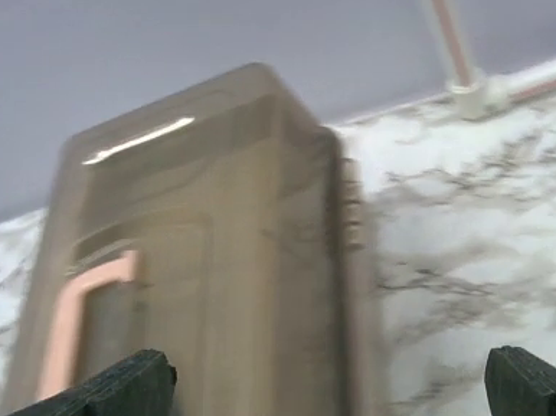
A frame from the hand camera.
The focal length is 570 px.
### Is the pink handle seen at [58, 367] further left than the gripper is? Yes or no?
Yes

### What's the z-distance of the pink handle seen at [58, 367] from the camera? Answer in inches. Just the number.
13.3

